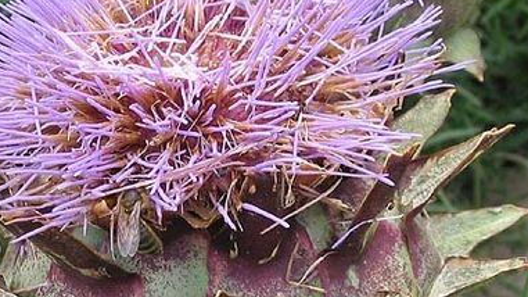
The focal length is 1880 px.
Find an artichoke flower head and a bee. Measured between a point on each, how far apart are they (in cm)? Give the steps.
Artichoke flower head: at (209, 222), depth ≈ 36.0 cm
Bee: at (132, 226), depth ≈ 35.7 cm
Gap in the image plane ≈ 1.5 cm
Depth gap = 36.0 − 35.7 = 0.3 cm
Straight-line distance = √(gap in the image plane² + depth gap²) = √(1.5² + 0.3²) = 1.5 cm
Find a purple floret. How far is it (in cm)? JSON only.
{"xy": [185, 71], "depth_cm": 36.4}
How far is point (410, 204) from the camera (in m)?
0.39
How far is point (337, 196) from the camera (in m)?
0.37
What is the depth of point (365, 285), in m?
0.37
